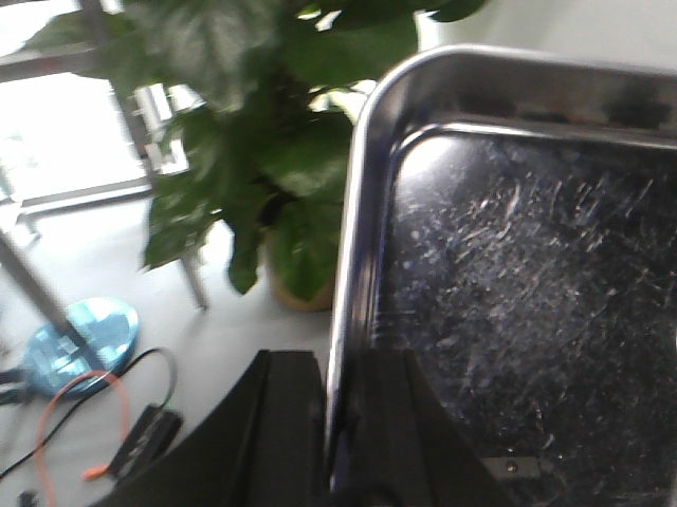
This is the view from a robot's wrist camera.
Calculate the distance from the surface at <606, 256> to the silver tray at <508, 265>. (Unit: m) ~0.035m
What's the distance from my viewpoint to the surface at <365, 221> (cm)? 16.0cm.
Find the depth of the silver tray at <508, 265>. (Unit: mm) Its depth is about 177mm.
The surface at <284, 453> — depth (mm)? I'd say 87mm.
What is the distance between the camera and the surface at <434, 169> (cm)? It's roughly 18.4cm from the lens.
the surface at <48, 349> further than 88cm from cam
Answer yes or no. Yes.
